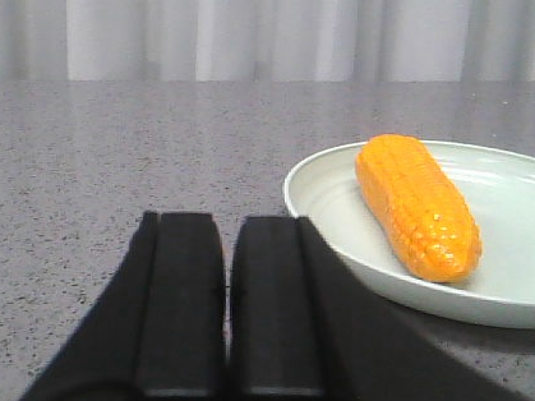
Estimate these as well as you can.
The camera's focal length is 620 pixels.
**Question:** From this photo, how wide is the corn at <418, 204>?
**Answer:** 4.4 centimetres

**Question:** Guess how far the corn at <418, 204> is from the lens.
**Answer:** 32.1 centimetres

